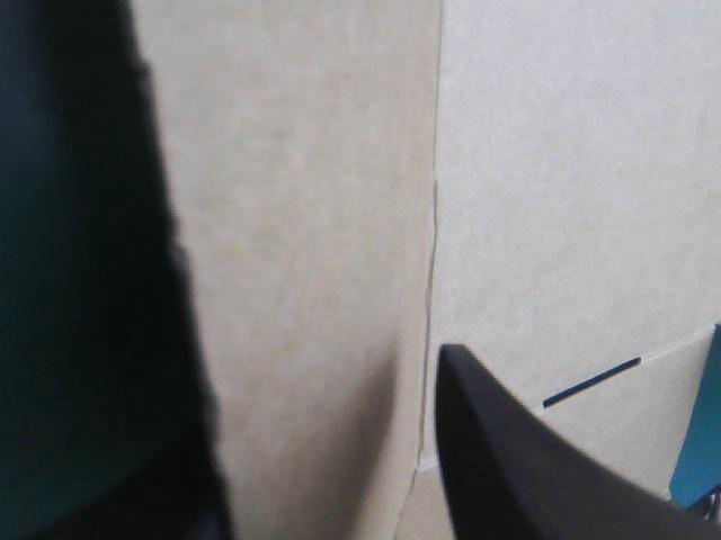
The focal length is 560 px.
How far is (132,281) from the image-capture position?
0.11 metres

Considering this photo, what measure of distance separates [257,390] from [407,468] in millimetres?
109

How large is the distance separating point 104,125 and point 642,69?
0.17m

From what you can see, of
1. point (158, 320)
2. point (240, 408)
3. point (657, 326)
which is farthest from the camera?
point (657, 326)

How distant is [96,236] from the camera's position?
0.353ft

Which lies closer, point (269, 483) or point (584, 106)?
point (269, 483)

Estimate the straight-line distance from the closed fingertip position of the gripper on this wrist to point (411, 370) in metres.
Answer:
0.04

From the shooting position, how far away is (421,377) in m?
0.17

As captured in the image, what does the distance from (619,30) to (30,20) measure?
0.16m

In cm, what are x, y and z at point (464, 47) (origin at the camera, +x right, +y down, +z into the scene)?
(2.8, -5.0, 14.4)

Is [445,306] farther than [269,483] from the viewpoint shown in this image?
Yes

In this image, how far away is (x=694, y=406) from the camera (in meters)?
0.29

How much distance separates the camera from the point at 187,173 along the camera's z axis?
0.201 feet

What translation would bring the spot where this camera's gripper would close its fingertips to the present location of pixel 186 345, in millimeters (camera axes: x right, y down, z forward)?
(-38, -9, 2)

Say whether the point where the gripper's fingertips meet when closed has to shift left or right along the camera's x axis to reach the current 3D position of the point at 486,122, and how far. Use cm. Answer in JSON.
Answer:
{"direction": "right", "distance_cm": 3.5}

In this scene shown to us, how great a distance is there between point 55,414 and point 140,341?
21 mm

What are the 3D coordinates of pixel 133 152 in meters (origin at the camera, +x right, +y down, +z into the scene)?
(-0.042, -0.017, 0.107)

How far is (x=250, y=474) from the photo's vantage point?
7.7cm

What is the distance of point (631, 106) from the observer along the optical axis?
18.9 centimetres

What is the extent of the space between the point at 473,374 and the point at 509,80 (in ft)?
0.30

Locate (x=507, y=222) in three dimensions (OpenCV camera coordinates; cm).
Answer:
(4.7, -0.6, 17.2)

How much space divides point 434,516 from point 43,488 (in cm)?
12.6

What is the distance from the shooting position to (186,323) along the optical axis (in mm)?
120

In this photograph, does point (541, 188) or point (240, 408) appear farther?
point (541, 188)

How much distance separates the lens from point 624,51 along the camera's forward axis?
179 mm

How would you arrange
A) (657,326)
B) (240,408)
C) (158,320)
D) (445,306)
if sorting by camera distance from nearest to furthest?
1. (240,408)
2. (158,320)
3. (445,306)
4. (657,326)

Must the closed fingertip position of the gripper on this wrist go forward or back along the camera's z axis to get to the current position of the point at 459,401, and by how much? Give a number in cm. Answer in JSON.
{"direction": "back", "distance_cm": 2.4}
